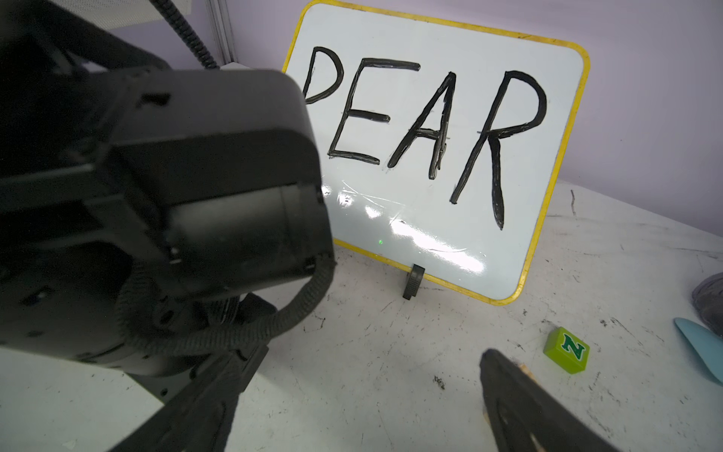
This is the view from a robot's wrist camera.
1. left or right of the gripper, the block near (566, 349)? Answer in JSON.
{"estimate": "right"}
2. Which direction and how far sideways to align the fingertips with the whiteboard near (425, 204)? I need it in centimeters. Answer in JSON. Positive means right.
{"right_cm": 7.7}
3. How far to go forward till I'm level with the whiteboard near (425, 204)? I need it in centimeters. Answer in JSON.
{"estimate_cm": 20.8}
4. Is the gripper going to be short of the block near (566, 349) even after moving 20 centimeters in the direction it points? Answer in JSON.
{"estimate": false}
